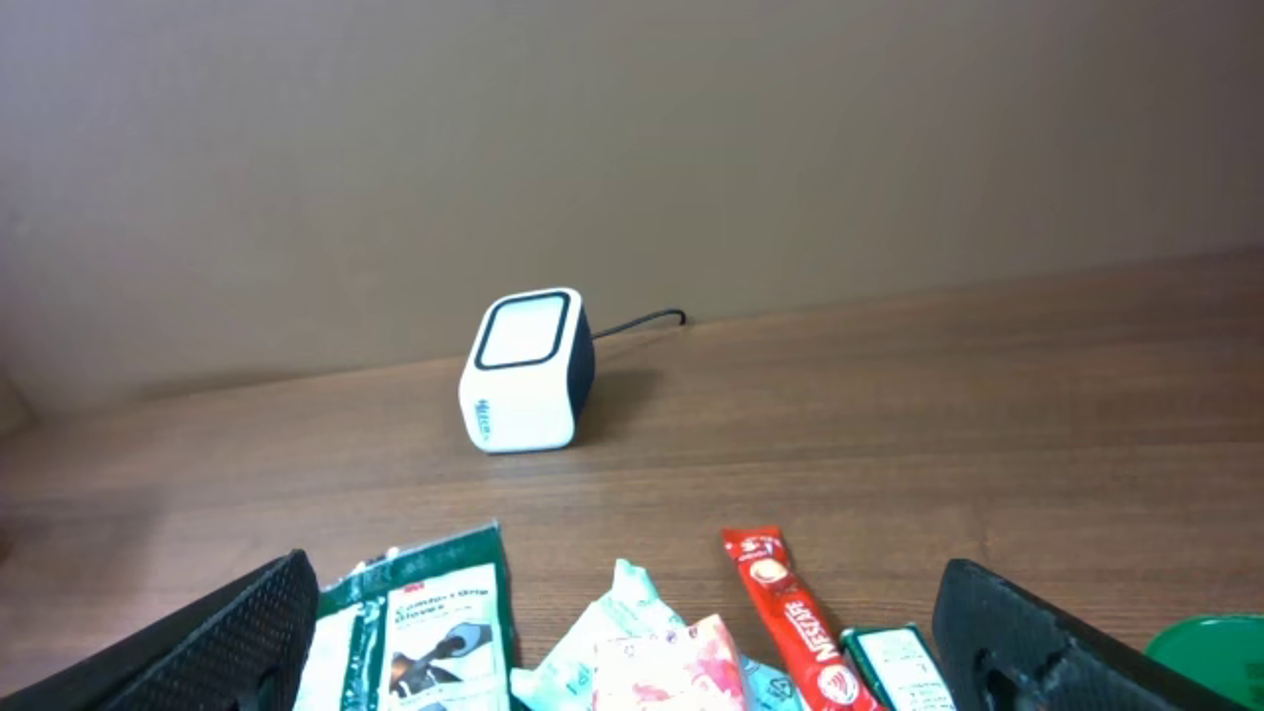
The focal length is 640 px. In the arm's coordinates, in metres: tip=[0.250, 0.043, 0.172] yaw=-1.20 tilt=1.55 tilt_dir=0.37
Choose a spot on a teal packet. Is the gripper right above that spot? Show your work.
Teal packet: pixel (415, 640)
Going straight down, the gripper lands: below the picture
Gap right in the picture ~ -0.149 m
Gap up in the picture ~ 0.159 m
Picture right, in the arm's axes = (cos(yaw), sin(yaw)) = (cos(-1.20), sin(-1.20)) = (0.362, -0.932)
Picture up, in the arm's axes = (-sin(yaw), cos(yaw)) = (0.932, 0.362)
Move = gap right * picture right + gap up * picture up = -0.149 * (0.362, -0.932) + 0.159 * (0.932, 0.362) = (0.094, 0.196) m
New position = tip + move = (0.250, 0.043) + (0.094, 0.196) = (0.344, 0.239) m
Length of the move = sqrt(0.094**2 + 0.196**2) = 0.217 m
Lined up (within 0.02 m)? 0.217 >= 0.02, so no
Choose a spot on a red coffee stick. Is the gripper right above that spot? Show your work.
Red coffee stick: pixel (775, 585)
Going straight down, the gripper lands: below the picture
Gap right in the picture ~ 0.033 m
Gap up in the picture ~ 0.149 m
Picture right, in the arm's axes = (cos(yaw), sin(yaw)) = (cos(-1.20), sin(-1.20)) = (0.362, -0.932)
Picture up, in the arm's axes = (-sin(yaw), cos(yaw)) = (0.932, 0.362)
Move = gap right * picture right + gap up * picture up = 0.033 * (0.362, -0.932) + 0.149 * (0.932, 0.362) = (0.151, 0.023) m
New position = tip + move = (0.250, 0.043) + (0.151, 0.023) = (0.401, 0.066) m
Length of the move = sqrt(0.151**2 + 0.023**2) = 0.153 m
Lined up (within 0.02 m)? 0.153 >= 0.02, so no
